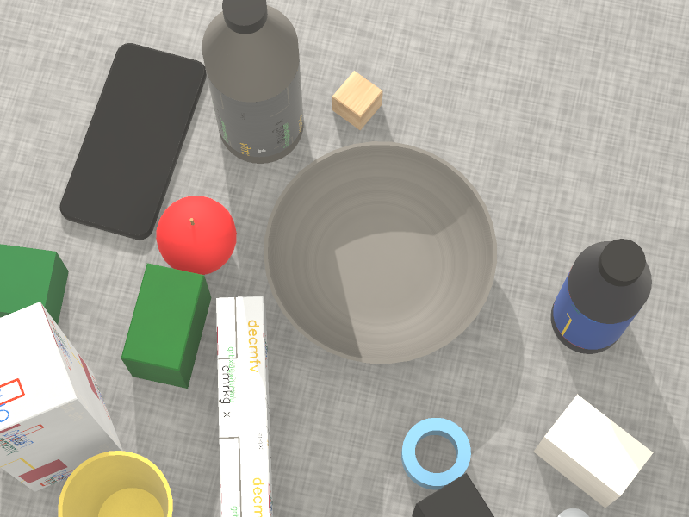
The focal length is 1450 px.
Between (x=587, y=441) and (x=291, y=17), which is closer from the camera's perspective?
(x=587, y=441)

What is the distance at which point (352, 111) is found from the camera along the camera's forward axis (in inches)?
45.04

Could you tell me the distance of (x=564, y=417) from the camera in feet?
3.40

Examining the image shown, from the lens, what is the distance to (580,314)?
40.70 inches

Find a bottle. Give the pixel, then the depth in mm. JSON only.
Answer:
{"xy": [254, 80], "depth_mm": 1018}

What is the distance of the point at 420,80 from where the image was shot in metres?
1.18

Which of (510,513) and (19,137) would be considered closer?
(510,513)

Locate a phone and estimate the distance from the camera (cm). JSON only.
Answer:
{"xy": [133, 141], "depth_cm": 115.8}

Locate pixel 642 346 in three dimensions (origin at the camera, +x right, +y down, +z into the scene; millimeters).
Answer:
(229, 68, 1116)

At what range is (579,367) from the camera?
3.646 feet

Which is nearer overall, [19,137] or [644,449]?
[644,449]

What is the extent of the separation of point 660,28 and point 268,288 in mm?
390

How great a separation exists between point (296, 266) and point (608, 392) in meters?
0.26

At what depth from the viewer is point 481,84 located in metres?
1.18

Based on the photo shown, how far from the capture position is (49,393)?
0.90m

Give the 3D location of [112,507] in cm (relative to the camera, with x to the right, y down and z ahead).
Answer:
(-17.2, 18.5, 107.5)

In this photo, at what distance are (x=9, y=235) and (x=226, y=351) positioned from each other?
0.21 m

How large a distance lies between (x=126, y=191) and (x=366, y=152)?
0.19 m

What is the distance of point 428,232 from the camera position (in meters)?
1.14
